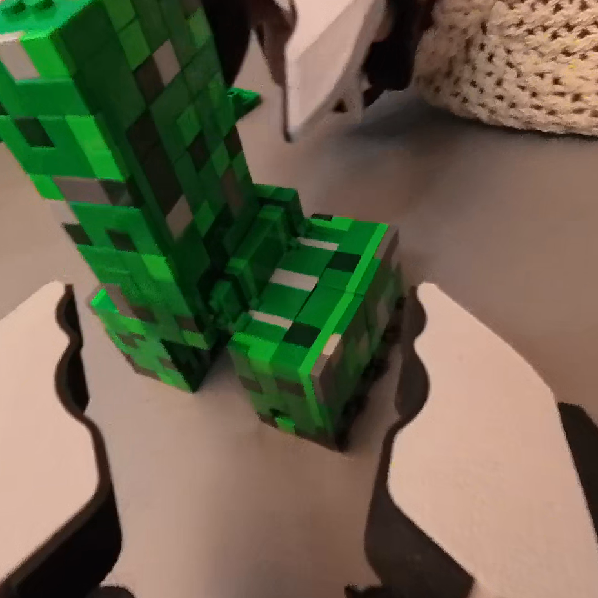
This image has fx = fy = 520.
The green lego creeper near (132, 128) appears at a camera distance of 120 millimeters.
The point at (97, 551) lies at roughly 67 millimeters from the camera.
The camera sees the grey table near (561, 302) at a depth of 211 millimeters.
The point at (42, 562) has a depth from the camera of 59 millimeters.
Looking through the camera, the point at (389, 270) is about 184 millimeters away.
The range from the camera to the point at (509, 355) is 104 millimeters.
